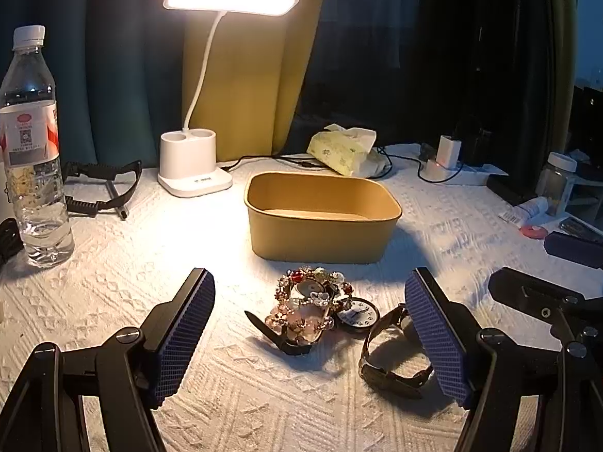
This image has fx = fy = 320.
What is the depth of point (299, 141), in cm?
69.9
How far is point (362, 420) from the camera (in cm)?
15.8
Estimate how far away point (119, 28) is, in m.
0.37
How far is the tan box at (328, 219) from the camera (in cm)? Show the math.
Physical size ≈ 14.3 cm
Edges: (248, 213), (395, 225)
Size in pixels = √((395 − 248)² + (225 − 213)²) = 147 px
Depth = focal length × physical size / size in pixels = 320 × 14.3 / 147 = 31.1 cm
